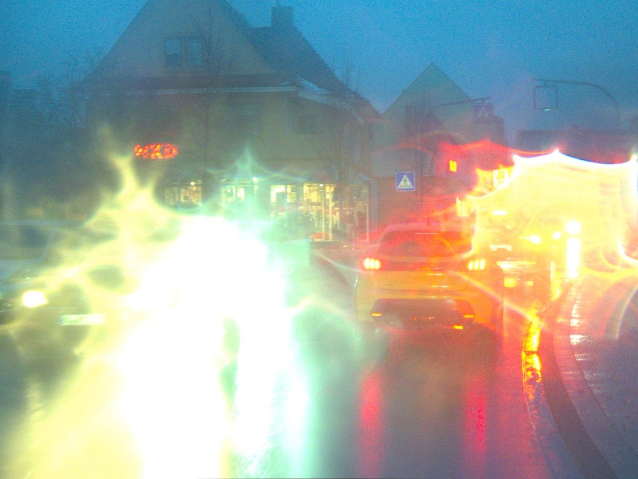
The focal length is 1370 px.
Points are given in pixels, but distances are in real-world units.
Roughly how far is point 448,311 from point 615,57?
3130cm

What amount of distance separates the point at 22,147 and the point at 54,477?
76.1ft

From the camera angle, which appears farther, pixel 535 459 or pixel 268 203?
pixel 268 203

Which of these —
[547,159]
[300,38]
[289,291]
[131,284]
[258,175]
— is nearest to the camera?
[131,284]

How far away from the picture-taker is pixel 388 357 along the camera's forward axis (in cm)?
1580

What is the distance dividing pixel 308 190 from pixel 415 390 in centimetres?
4393

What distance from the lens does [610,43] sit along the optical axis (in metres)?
45.0

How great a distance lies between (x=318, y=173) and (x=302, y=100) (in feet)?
10.7

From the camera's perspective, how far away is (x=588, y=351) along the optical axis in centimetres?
1534

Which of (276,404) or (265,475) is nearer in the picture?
(265,475)

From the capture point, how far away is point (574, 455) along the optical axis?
8.90 metres

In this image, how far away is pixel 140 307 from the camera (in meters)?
15.1

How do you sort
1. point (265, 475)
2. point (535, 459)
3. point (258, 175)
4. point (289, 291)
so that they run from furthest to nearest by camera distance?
point (258, 175) > point (289, 291) > point (535, 459) > point (265, 475)

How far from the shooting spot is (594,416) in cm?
1035

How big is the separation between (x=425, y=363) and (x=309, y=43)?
57.4 metres

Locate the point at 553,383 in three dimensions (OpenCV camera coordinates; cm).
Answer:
(212, 129, 1235)

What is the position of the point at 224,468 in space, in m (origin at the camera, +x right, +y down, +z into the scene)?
(-0.57, 1.37, 8.27)

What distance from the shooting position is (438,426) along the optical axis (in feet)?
51.5

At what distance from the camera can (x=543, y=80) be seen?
45679mm

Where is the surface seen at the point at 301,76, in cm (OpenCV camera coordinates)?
(-76, -714, 6014)

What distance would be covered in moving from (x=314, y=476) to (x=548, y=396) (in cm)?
425

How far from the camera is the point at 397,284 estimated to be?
15817 millimetres
